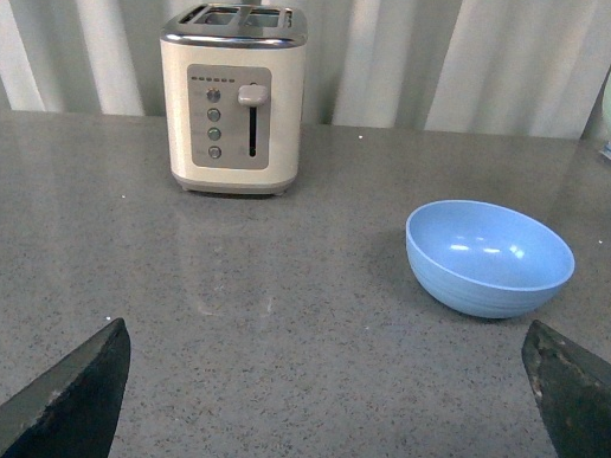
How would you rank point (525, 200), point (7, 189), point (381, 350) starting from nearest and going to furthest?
point (381, 350) → point (7, 189) → point (525, 200)

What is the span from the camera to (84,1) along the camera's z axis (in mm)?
676

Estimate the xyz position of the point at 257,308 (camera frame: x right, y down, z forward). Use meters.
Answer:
(-0.040, 0.066, 0.390)

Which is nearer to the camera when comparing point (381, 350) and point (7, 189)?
point (381, 350)

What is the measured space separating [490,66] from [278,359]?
0.63 m

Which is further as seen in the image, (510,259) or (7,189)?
(7,189)

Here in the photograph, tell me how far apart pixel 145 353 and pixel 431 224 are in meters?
0.28

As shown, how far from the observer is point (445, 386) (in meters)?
0.34

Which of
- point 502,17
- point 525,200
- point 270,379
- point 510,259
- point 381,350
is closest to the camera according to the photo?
point 270,379

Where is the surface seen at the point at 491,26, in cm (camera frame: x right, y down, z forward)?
(27.4, -29.8, 71.4)

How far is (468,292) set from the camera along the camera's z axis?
0.36 m

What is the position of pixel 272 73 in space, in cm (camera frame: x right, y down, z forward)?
(-3.2, -15.1, 46.3)

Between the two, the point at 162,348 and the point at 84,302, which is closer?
the point at 162,348

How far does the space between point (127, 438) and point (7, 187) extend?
404mm

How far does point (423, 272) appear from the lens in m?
0.38

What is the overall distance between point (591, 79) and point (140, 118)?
28.38 inches

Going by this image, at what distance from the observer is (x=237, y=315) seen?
0.38 metres

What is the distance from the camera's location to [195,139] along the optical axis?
1.635ft

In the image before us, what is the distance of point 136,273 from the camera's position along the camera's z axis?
16.42 inches

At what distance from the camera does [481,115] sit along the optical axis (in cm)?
81.0

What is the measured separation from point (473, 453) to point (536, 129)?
0.67 metres

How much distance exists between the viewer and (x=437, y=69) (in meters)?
0.76

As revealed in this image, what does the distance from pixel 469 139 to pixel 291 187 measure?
0.36 meters
